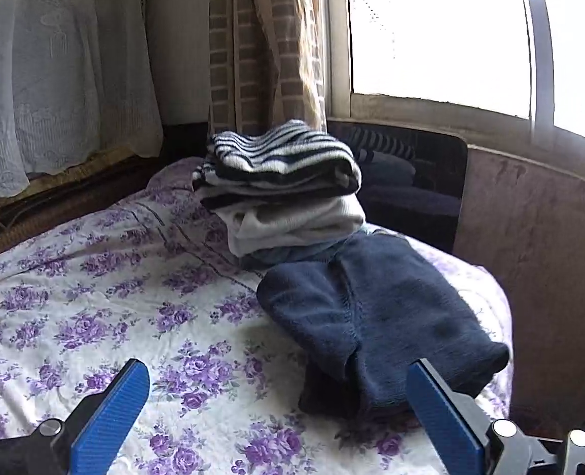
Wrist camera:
range to the floral bed cover near (88, 328) ... 29.0 centimetres.
range to the folded navy knit garment near (377, 328) ... 25.5 centimetres.
range to the spot at pixel (468, 328) ... 22.1 centimetres.
